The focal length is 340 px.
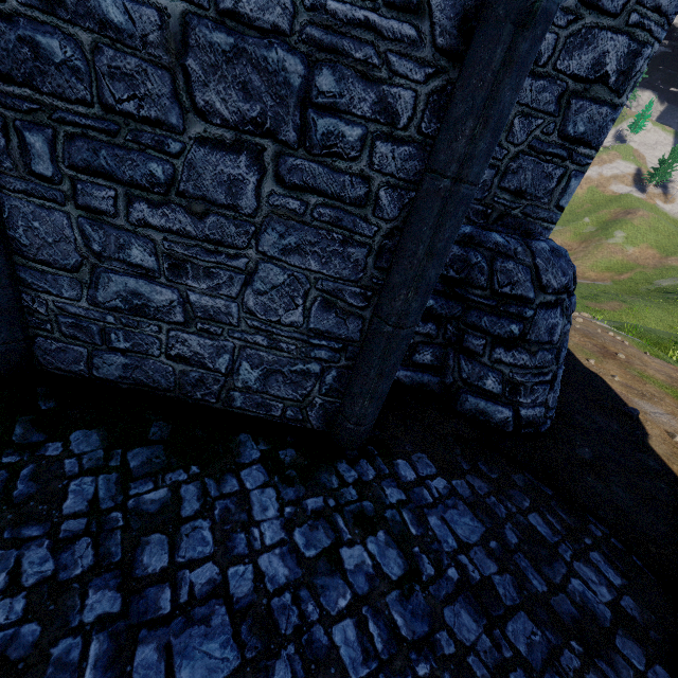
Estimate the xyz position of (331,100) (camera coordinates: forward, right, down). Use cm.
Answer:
(259, -6, -183)

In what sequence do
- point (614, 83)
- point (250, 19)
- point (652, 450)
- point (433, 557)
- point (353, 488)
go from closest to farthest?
point (250, 19) → point (433, 557) → point (353, 488) → point (614, 83) → point (652, 450)

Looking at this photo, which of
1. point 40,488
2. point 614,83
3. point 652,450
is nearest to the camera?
point 40,488

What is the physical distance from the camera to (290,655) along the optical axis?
249 centimetres

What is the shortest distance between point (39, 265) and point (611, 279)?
59.8m

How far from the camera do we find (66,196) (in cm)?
299

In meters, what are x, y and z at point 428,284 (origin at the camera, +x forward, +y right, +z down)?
(3.13, 0.83, -0.50)

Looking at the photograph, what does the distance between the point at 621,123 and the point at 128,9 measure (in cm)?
10290

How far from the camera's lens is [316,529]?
3.33m

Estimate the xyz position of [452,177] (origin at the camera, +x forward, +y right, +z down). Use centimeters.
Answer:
(263, 88, -125)

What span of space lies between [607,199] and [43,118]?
3203 inches

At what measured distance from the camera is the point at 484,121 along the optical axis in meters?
2.44

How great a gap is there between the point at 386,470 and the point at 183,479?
2.28 m

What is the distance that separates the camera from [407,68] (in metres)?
2.48

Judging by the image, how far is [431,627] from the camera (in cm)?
288

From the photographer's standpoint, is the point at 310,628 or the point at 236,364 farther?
the point at 236,364

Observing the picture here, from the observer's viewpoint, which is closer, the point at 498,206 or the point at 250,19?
the point at 250,19

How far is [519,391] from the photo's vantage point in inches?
209

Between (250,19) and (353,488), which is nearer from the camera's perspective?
(250,19)

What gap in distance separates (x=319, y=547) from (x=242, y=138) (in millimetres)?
3656

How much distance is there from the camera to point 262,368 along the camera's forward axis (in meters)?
3.87

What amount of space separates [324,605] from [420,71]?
424 cm

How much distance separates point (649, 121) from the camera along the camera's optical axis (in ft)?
232
